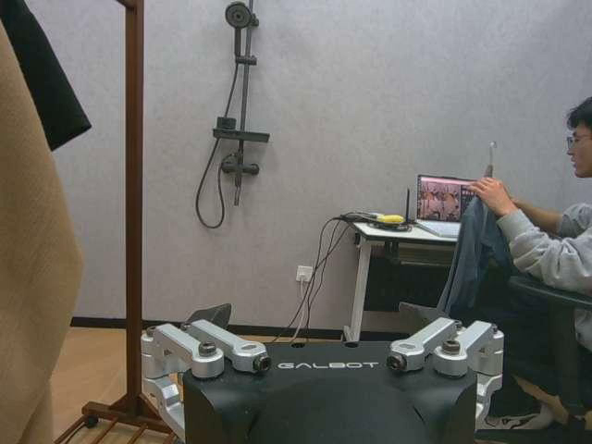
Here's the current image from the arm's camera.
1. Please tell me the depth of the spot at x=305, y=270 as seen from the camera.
5.7 ft
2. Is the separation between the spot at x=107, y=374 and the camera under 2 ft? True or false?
false
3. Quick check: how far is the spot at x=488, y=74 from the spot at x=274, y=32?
3.7 ft
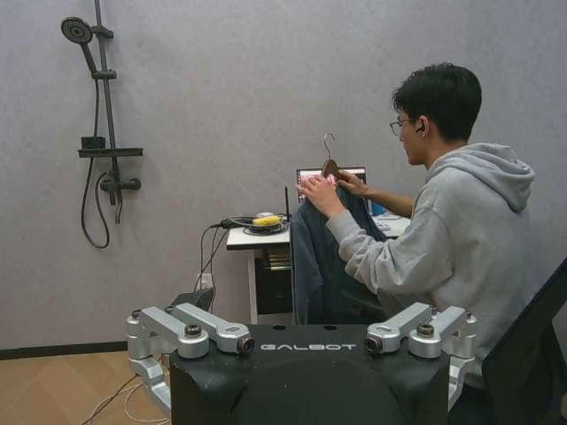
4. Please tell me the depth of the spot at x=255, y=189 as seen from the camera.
5.1 ft
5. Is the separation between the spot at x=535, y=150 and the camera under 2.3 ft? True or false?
false
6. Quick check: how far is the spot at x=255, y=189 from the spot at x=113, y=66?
2.9 ft
